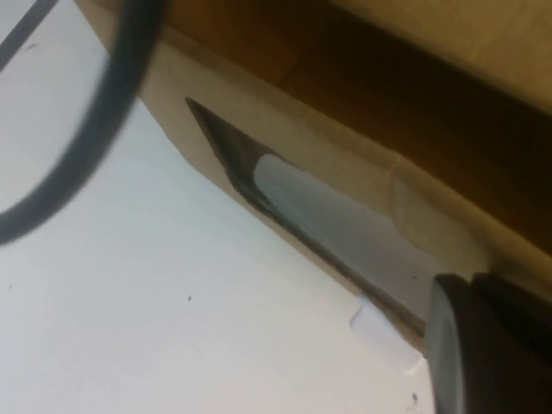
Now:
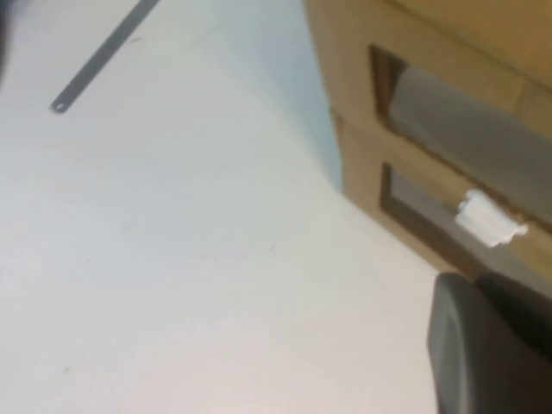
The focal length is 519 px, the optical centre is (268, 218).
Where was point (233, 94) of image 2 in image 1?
[139, 108]
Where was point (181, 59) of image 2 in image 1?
[78, 70]
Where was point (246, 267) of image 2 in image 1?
[161, 323]
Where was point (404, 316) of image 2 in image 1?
[355, 372]
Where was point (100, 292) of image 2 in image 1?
out of view
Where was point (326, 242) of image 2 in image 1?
[256, 284]
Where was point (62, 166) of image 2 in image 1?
out of view
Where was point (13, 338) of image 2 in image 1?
out of view
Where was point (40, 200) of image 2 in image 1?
out of view
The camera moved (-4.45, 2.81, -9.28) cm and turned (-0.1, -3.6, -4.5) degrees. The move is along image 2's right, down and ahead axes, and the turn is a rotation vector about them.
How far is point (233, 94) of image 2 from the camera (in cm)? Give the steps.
In image 1: (139, 108)
Lens distortion: small
Without the rotation = (139, 108) rotated by (0.1, 3.6, 4.5) degrees = (182, 100)
Parallax in x = 182 - 233 = -51 px
Pixels from centre = 182 - 268 = -86 px
Depth = (focal length * move right - pixels from centre * move ahead) / parallax = (519 * (-4.45) - (-86) * (-9.28)) / (-51) = (-2309.55 - 798.08) / (-51) = -3107.63 / (-51) = 60.9 cm
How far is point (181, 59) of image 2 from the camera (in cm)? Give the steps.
In image 1: (78, 70)
Lens distortion: small
Without the rotation = (78, 70) rotated by (0.1, 3.6, 4.5) degrees = (126, 59)
Parallax in x = 126 - 181 = -55 px
Pixels from centre = 126 - 268 = -142 px
Depth = (focal length * move right - pixels from centre * move ahead) / parallax = (519 * (-4.45) - (-142) * (-9.28)) / (-55) = (-2309.55 - 1317.76) / (-55) = -3627.31 / (-55) = 66.0 cm
